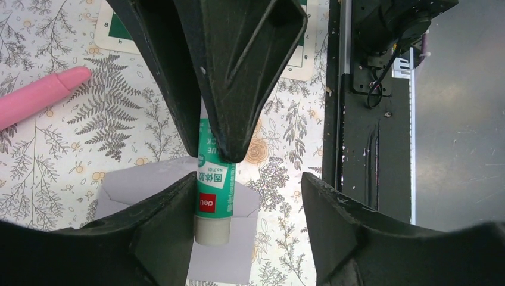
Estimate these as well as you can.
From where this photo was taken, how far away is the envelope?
14.1 in.

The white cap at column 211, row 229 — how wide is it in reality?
0.6 in.

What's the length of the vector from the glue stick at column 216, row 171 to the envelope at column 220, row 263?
11.2 in.

